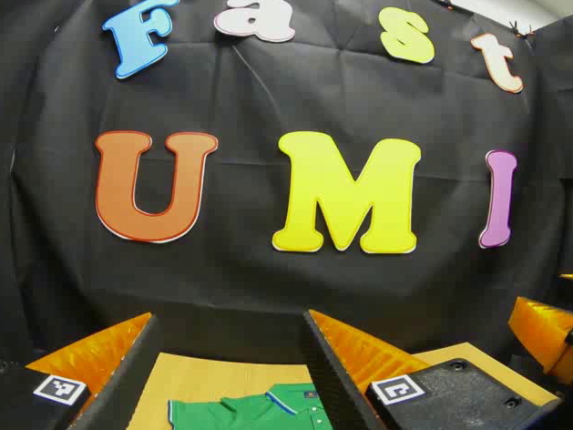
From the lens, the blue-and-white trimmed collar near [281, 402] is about 18.2 inches away.
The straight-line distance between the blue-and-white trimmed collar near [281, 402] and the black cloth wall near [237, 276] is 12.7 inches.
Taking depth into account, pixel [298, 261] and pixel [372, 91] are 19.2 inches apart.
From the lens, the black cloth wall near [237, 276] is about 24.0 inches away.
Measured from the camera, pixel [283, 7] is 24.3 inches away.
